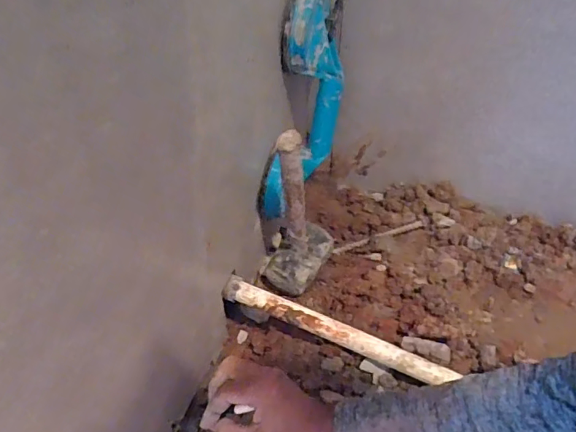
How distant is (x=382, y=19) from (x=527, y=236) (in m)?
0.395

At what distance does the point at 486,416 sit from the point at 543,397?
0.166 feet

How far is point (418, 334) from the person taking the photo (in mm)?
591

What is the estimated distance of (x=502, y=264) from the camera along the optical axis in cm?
72.8

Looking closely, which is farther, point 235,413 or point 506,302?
point 506,302

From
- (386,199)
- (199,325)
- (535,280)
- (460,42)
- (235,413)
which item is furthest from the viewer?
(386,199)

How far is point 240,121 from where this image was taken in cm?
57.0

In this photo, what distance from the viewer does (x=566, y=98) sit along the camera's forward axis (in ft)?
2.092

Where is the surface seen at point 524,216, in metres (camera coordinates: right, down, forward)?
(0.388, 0.002, 0.801)

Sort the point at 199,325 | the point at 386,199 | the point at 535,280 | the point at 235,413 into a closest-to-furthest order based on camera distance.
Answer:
the point at 235,413, the point at 199,325, the point at 535,280, the point at 386,199

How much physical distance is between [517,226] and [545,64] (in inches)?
10.21

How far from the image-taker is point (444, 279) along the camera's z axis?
692 mm

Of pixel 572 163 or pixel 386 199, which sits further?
pixel 386 199

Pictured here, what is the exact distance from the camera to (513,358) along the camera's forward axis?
0.627m

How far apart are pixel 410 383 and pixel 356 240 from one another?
0.258 metres

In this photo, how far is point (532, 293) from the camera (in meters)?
0.704

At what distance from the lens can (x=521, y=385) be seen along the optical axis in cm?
41.6

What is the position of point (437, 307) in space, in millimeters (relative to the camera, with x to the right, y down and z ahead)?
(198, 121, 645)

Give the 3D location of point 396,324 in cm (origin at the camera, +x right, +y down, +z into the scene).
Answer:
(13.9, 13.9, 62.8)

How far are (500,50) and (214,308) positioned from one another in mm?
497

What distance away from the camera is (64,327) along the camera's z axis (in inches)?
10.26

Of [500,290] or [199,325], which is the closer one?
[199,325]

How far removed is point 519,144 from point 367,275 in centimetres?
29.8
